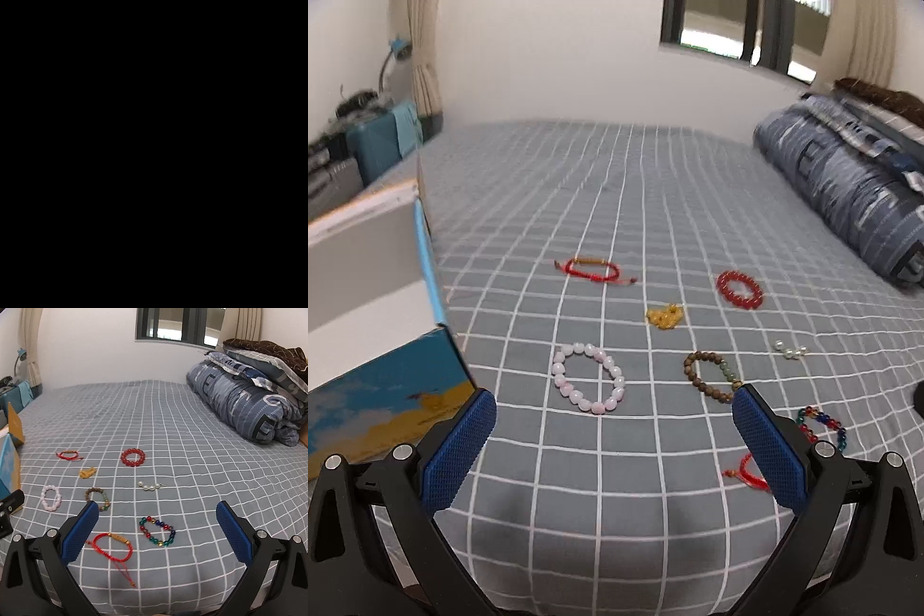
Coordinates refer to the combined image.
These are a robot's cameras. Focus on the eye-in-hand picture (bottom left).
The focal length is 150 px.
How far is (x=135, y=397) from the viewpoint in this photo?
89.7 centimetres

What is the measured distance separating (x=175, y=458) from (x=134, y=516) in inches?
8.46

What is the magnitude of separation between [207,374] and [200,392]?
0.149 meters

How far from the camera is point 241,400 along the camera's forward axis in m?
0.504

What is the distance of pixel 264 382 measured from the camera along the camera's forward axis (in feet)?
1.269

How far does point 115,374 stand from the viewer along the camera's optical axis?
1.050m

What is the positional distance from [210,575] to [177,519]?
0.131 meters

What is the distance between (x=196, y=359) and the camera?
38.41 inches

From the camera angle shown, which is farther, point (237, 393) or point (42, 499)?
point (237, 393)

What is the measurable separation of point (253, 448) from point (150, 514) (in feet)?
1.573

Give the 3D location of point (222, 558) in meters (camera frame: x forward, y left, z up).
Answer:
(0.197, -0.121, -0.172)

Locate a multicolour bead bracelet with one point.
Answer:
(157, 531)

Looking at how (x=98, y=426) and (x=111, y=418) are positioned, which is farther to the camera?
(x=111, y=418)

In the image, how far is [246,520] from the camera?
0.076 metres

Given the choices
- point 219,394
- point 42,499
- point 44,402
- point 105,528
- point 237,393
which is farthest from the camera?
point 44,402

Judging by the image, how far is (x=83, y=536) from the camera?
78 millimetres

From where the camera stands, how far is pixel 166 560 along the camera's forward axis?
0.203 meters

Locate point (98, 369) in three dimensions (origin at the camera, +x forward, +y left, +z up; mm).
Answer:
(1000, 482, 788)
